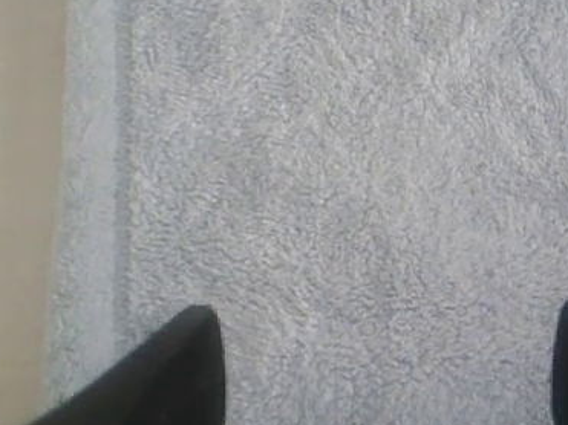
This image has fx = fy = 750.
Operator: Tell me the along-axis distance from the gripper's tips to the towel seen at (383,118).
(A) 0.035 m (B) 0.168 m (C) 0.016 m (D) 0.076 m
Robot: B
